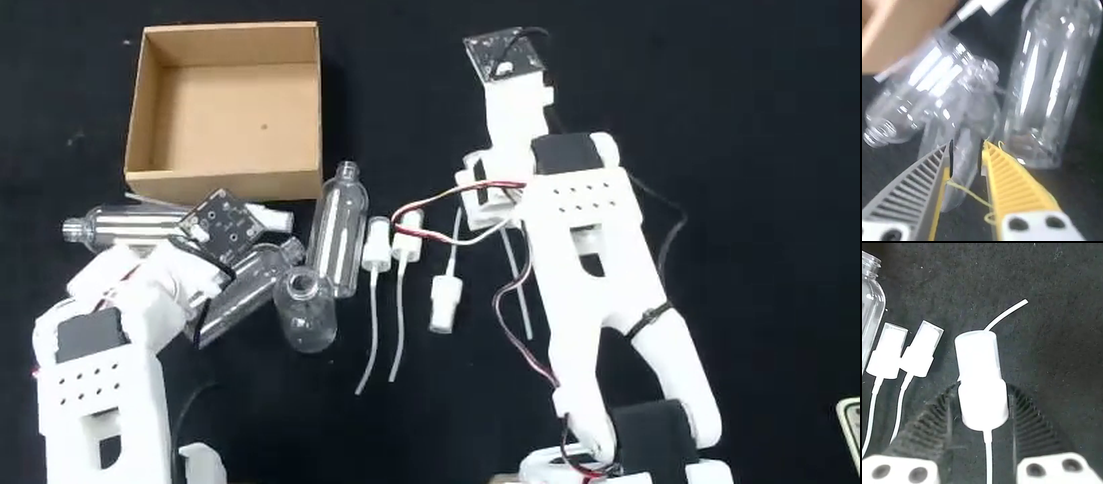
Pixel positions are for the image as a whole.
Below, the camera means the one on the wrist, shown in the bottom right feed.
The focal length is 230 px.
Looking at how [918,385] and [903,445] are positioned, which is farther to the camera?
[918,385]

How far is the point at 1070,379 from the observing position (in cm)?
17.8

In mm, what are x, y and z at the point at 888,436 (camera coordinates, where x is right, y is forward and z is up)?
(-78, 197, -61)

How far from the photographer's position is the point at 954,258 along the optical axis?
171 millimetres

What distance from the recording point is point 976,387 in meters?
0.12

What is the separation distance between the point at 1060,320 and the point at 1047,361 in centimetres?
3.3

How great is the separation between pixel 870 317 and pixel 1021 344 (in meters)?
0.11

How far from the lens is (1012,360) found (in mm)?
179

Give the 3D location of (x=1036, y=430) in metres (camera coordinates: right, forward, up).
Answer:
(0.023, 0.097, -0.029)

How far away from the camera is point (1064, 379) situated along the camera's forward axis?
0.18 meters

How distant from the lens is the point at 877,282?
178 millimetres

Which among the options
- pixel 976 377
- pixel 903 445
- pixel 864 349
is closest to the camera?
pixel 903 445

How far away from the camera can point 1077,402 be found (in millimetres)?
180

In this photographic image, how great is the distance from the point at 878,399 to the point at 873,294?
0.276ft

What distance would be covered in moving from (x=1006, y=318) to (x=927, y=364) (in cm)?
7.0

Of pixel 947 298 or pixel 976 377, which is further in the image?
pixel 947 298

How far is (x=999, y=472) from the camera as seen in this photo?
0.647 ft

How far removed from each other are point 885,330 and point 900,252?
0.06 m

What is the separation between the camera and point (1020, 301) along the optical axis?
0.17 meters

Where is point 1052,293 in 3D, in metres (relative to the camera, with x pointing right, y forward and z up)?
(0.053, 0.170, 0.053)

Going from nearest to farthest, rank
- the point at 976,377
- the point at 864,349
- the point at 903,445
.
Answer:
the point at 903,445 → the point at 976,377 → the point at 864,349

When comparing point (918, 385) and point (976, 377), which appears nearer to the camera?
point (976, 377)

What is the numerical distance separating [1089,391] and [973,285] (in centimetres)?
12.3
